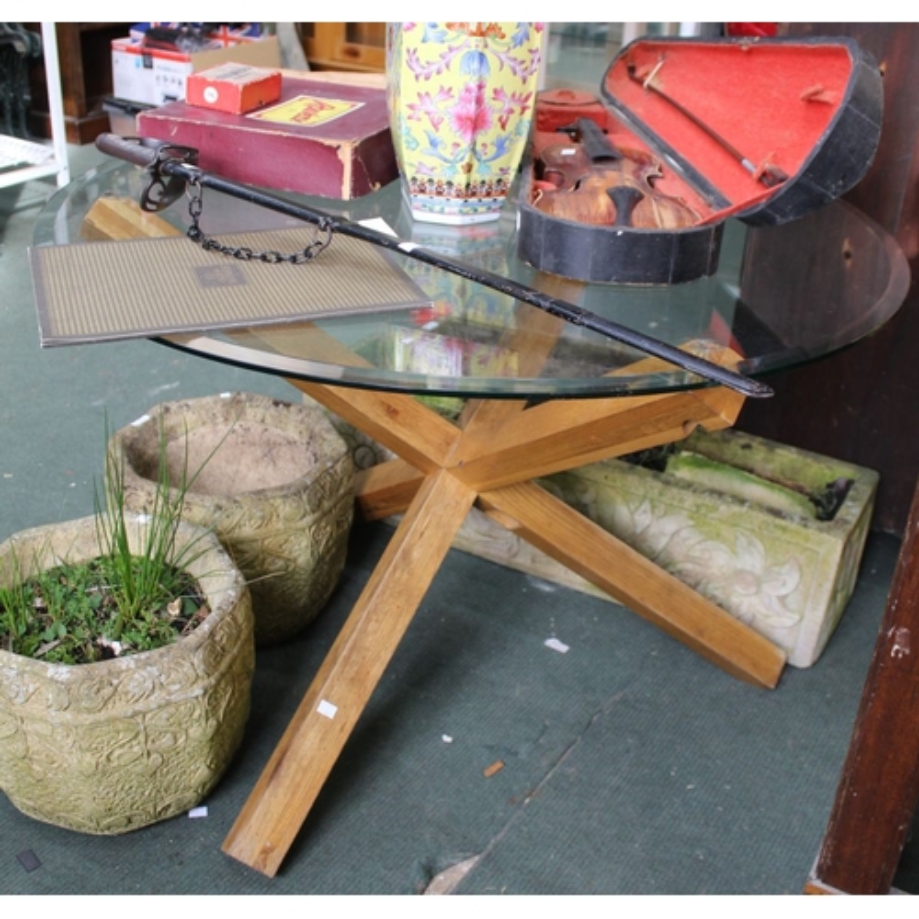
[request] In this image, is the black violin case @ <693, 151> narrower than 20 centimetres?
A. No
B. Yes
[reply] A
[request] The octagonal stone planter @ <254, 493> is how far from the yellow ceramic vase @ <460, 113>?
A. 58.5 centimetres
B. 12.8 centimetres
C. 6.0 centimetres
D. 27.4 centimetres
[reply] A
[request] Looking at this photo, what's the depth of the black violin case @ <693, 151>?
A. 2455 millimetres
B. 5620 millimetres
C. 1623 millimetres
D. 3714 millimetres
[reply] A
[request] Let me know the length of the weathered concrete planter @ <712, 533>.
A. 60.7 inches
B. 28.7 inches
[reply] B
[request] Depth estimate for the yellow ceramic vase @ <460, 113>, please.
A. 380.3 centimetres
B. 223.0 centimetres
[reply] B
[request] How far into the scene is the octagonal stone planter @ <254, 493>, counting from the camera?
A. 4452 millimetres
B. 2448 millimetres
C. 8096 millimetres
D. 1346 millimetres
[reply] B
